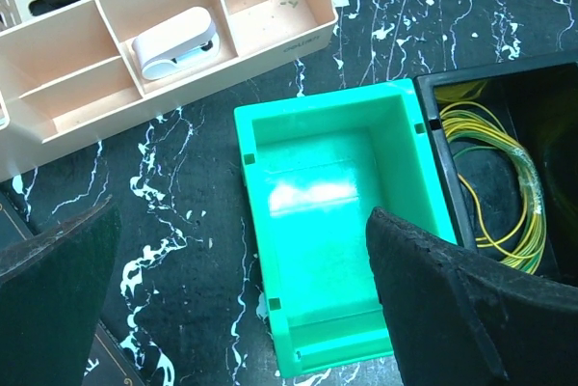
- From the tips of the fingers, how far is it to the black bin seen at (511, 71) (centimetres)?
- roughly 23.0 centimetres
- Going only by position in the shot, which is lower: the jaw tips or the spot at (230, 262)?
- the spot at (230, 262)
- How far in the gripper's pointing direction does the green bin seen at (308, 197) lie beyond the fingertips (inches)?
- roughly 4.4 inches
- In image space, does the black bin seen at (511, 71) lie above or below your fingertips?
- above
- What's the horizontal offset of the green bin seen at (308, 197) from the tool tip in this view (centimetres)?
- right by 5.2 centimetres
